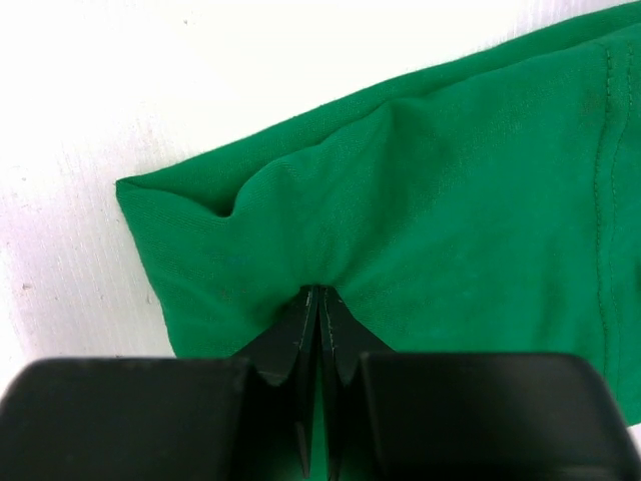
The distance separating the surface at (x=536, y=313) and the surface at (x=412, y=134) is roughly 9.3 cm.
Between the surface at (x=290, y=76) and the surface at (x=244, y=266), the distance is 6.6 cm.
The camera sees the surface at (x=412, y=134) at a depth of 13.6 cm.
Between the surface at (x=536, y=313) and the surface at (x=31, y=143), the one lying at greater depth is the surface at (x=536, y=313).
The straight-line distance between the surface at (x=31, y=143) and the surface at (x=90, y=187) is 2.1 cm.
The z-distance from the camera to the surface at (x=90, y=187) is 12.9 cm.
